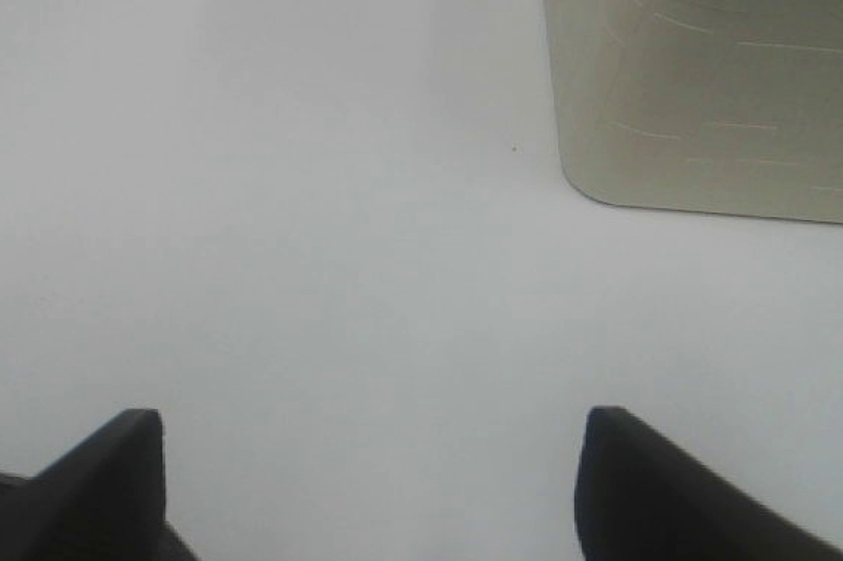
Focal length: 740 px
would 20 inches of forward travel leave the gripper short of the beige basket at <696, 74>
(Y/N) N
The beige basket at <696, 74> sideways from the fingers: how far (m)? Right: 0.148 metres
